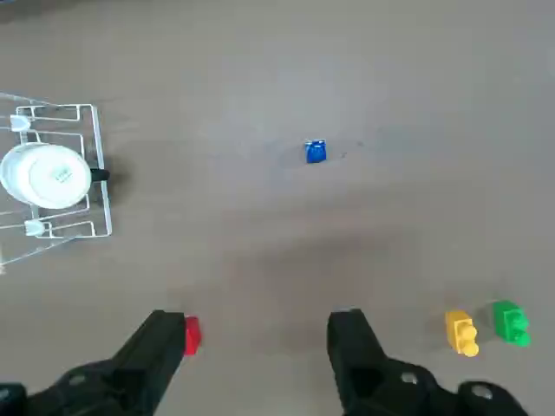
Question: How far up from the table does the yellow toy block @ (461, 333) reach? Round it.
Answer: It's 5cm tall.

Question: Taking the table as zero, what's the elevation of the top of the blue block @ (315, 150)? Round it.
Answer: It reaches 5cm.

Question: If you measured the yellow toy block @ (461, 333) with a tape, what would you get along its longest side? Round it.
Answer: Probably 7cm.

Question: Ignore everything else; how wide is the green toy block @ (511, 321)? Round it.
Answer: It's about 6cm across.

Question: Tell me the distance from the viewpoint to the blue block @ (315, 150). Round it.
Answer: I'd say 53cm.

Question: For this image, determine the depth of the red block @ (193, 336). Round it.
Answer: Looks like 60cm.

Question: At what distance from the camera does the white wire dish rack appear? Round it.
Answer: The camera is 58cm from the white wire dish rack.

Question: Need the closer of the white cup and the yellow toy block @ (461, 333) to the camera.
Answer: The nearer one is the white cup.

